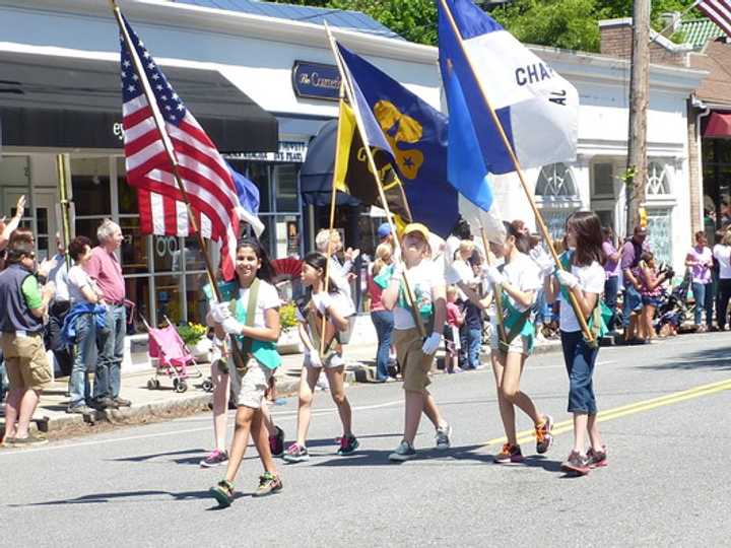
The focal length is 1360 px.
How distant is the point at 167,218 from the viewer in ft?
39.3

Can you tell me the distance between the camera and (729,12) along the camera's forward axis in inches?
1105

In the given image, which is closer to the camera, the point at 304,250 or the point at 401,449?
the point at 401,449

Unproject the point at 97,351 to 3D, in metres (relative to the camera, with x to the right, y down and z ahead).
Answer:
(-2.91, 0.85, 14.79)

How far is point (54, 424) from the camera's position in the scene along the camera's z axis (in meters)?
14.1

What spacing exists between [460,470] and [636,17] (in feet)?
51.0

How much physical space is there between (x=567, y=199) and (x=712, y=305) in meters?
5.35

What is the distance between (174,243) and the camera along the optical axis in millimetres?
20719

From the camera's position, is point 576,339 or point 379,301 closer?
point 576,339

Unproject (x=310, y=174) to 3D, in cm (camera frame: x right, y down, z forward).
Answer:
(-90, -162, 2198)

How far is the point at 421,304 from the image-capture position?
10.7 metres

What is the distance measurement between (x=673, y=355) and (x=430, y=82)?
9036 mm

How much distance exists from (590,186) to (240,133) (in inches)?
578

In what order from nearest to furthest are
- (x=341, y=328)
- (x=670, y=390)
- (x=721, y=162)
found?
(x=341, y=328) → (x=670, y=390) → (x=721, y=162)

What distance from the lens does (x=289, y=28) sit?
2238cm

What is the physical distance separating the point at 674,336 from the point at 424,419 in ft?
41.0

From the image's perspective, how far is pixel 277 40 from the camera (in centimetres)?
2236

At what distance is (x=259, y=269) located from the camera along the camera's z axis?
31.3 feet

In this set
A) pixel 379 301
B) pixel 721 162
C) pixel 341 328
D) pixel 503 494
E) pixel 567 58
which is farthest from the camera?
pixel 721 162

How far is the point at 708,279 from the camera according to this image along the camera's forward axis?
2562 centimetres

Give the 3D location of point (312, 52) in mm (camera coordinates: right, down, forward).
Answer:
(-908, -3780, 23141)

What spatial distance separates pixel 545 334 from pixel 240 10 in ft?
25.3

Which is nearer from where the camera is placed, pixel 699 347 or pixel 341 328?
pixel 341 328
